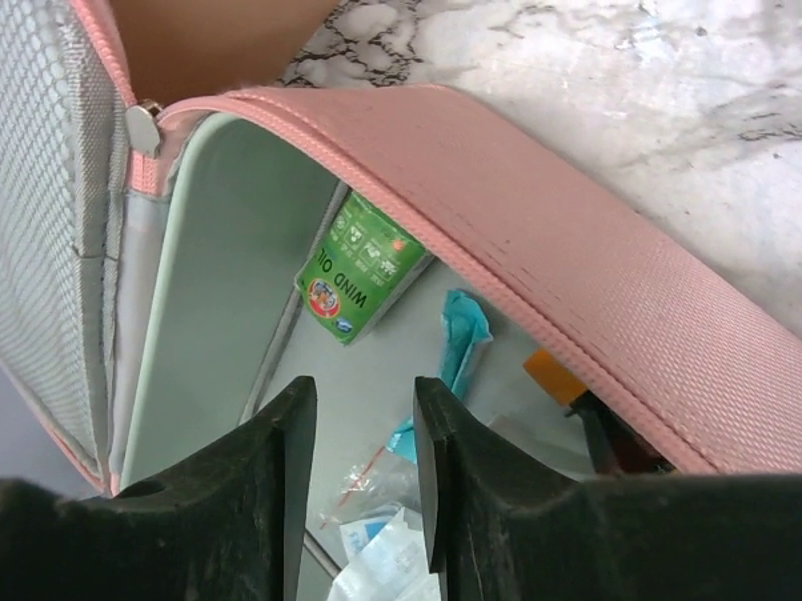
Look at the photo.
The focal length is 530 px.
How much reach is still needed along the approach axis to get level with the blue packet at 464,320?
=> About 0.033 metres
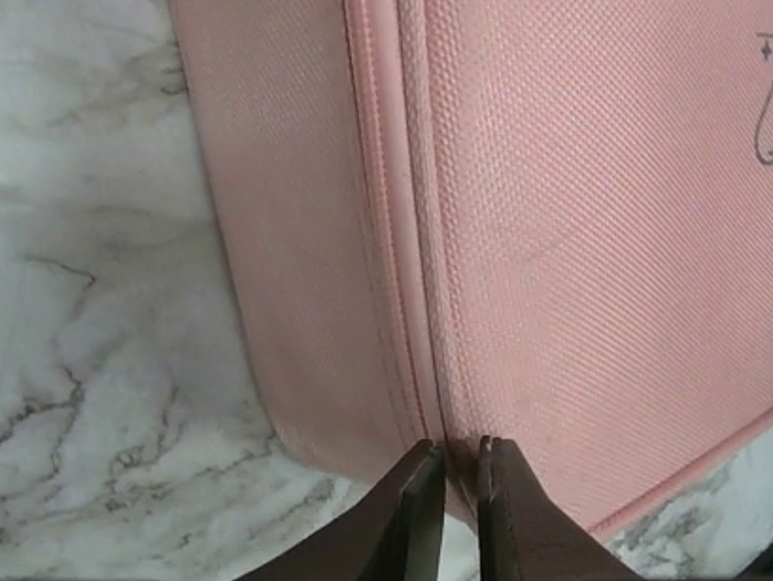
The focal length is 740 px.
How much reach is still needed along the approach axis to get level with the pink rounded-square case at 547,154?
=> About 0.044 metres
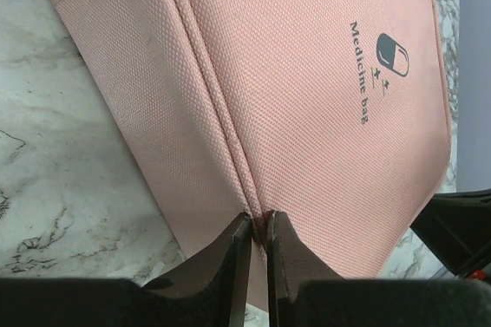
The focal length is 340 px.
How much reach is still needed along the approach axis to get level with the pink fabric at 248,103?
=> About 0.023 metres
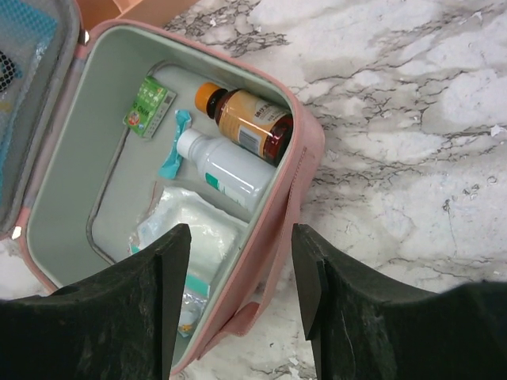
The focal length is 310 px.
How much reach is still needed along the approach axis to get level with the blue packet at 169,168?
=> About 0.144 metres
